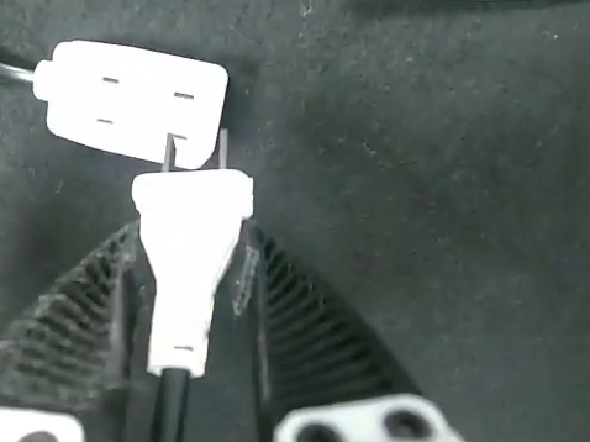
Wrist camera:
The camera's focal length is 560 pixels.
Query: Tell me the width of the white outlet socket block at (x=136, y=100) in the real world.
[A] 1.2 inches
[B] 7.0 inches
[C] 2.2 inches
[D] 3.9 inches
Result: A
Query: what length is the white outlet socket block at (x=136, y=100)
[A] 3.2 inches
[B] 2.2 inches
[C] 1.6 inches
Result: B
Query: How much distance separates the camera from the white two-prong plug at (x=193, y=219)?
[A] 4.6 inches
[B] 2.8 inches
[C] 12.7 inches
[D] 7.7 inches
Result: A
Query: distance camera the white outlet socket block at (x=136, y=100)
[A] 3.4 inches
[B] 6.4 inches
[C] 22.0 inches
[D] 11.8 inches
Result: B
